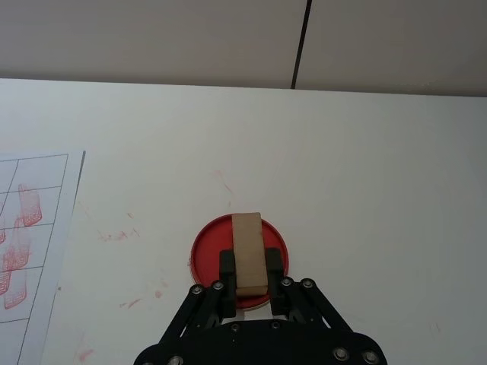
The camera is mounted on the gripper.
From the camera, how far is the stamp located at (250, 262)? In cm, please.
The depth is 17.3 centimeters.
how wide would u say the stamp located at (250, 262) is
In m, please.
That'd be about 0.017 meters.
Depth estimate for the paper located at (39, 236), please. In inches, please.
The camera is 8.5 inches from the paper located at (39, 236).
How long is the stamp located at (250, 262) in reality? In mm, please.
About 49 millimeters, I think.
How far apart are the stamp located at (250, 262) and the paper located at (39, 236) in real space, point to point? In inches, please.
approx 6.2 inches
